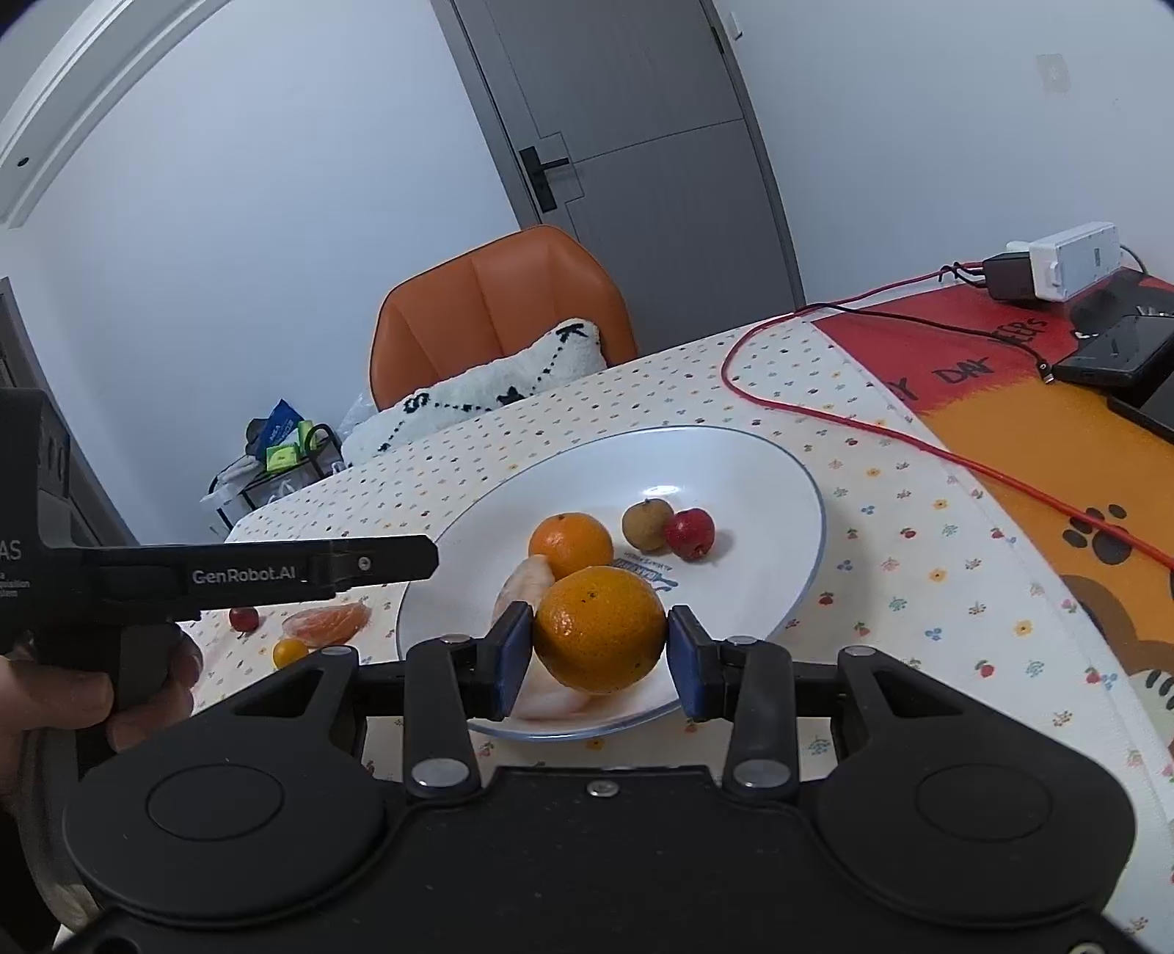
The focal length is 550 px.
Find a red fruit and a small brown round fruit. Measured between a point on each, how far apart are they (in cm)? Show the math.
Red fruit: at (690, 531), depth ≈ 26.3 cm
Small brown round fruit: at (646, 518), depth ≈ 27.9 cm
Difference in the image plane ≈ 2.1 cm
Depth difference = 27.9 − 26.3 = 1.6 cm
Straight-line distance = √(difference in the image plane² + depth difference²) = √(2.1² + 1.6²) = 2.6 cm
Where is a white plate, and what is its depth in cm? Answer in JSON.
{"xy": [764, 505], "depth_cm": 26.2}
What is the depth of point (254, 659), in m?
0.34
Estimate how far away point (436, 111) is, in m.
1.50
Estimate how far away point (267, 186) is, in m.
1.54
